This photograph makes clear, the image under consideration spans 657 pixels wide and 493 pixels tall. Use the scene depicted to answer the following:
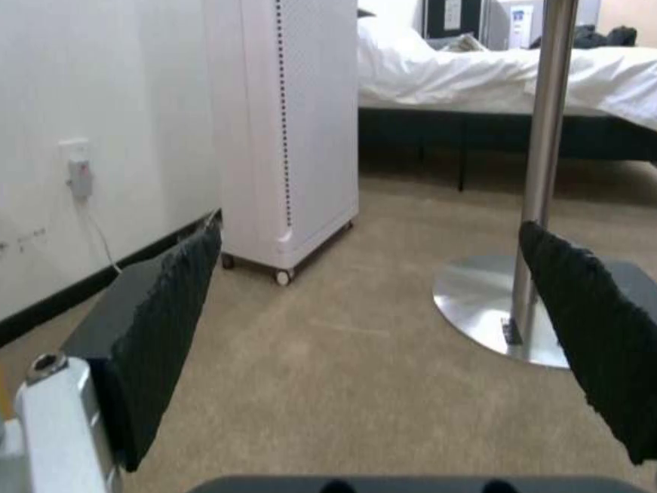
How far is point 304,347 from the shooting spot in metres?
0.876

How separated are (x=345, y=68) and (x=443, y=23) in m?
2.877

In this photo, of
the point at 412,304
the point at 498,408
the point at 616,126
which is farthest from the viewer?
the point at 616,126

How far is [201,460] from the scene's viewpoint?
639 millimetres

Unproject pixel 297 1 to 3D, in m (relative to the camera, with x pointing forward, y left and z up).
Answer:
(0.938, 0.080, 0.476)

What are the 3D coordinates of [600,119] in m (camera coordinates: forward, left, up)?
(1.428, -1.109, 0.389)

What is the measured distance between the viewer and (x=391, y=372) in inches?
31.03

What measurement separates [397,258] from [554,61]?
0.620 m

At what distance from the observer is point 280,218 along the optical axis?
1.043 metres

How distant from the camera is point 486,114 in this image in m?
1.634

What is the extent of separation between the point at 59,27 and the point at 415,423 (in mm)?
1137

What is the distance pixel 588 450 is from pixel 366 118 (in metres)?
1.533

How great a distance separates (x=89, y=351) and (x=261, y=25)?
933 mm

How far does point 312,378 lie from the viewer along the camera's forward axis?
0.789 metres

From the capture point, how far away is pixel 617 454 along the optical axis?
0.592 meters

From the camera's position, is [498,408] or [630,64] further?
[630,64]

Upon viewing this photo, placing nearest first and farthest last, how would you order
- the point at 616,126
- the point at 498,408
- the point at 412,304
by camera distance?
the point at 498,408, the point at 412,304, the point at 616,126

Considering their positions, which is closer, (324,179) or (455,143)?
(324,179)

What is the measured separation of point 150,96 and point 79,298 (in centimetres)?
52.4

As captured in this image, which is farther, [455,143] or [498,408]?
[455,143]

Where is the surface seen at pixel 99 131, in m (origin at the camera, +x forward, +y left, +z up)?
(1.092, 0.673, 0.255)

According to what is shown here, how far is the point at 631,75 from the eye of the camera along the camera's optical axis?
1344 millimetres

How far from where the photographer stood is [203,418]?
71.3 centimetres
